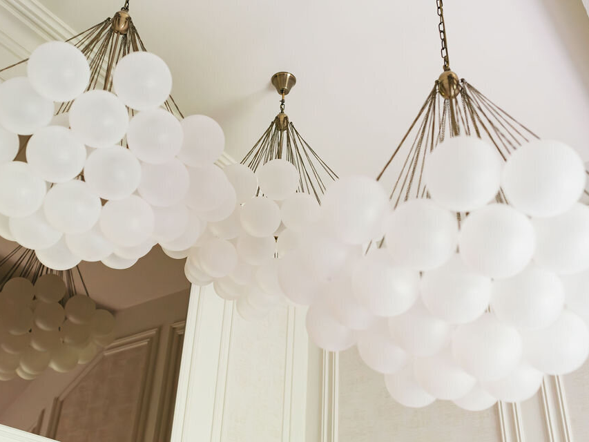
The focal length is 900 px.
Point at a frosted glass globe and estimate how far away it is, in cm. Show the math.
Position in the image: (543, 178)
Opposite edges: (501, 186), (584, 170)
Span in the image = sqrt((584 - 501)**2 + (186 - 170)**2) = 85 px
Real span ~ 13.9 cm
Distance from the camera = focal length * real span / span in the image = 900 * 13.9 / 85 = 147.2 cm
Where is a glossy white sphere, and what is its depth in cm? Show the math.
Position in the image: (99, 119)
Opposite edges: (72, 105), (124, 133)
Span in the image = sqrt((124 - 72)**2 + (133 - 105)**2) = 59 px
Real span ~ 11.8 cm
Distance from the camera = focal length * real span / span in the image = 900 * 11.8 / 59 = 180.0 cm
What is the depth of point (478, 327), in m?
1.553
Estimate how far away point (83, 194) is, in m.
1.772
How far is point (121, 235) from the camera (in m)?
1.812
